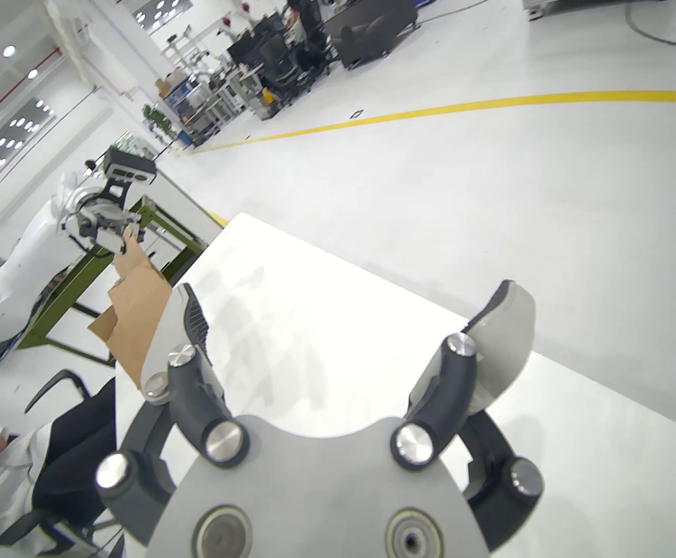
At what distance from the camera does the spot at pixel (280, 203) appear?
A. 203.7 centimeters
B. 330.3 centimeters
A

At what distance from the camera does the spot at pixel (194, 266) appear?
A. 74.8 centimeters
B. 49.3 centimeters
A

At what distance from the camera does the spot at pixel (310, 260) appear?
A. 49.1 centimeters
B. 107.5 centimeters
A

At what distance from the camera does the spot at pixel (295, 51) appear?
A. 140.7 centimeters
B. 319.5 centimeters
C. 212.0 centimeters
D. 93.4 centimeters
B

At what distance from the camera does the spot at pixel (422, 273) appear?
A. 105.7 centimeters
B. 67.5 centimeters
C. 43.0 centimeters
A

